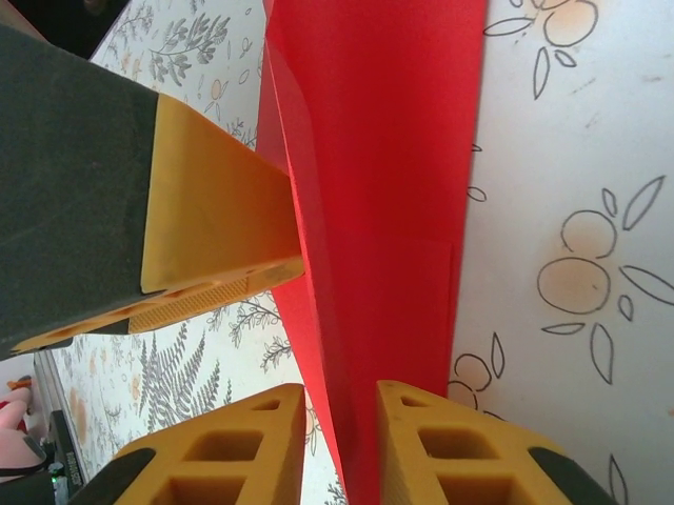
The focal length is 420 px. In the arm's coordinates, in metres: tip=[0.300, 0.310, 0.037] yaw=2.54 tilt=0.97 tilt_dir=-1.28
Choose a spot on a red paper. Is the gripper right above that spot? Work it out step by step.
Red paper: pixel (375, 79)
Going straight down, the gripper lands at: (403, 387)
Offset right in the picture ≈ -0.002 m
Offset up in the picture ≈ 0.082 m
Picture right, in the arm's axes = (cos(yaw), sin(yaw)) = (cos(2.54), sin(2.54)) = (-0.824, 0.566)
Picture up, in the arm's axes = (-sin(yaw), cos(yaw)) = (-0.566, -0.824)
Move = offset right × picture right + offset up × picture up = -0.002 × (-0.824, 0.566) + 0.082 × (-0.566, -0.824) = (-0.045, -0.069) m
Goal = tip + move = (0.300, 0.310) + (-0.045, -0.069) = (0.255, 0.241) m
Distance to move = √((-0.045)² + (-0.069)²) = 0.082 m
Lined up (within 0.02 m)? 0.082 ≥ 0.02, so no
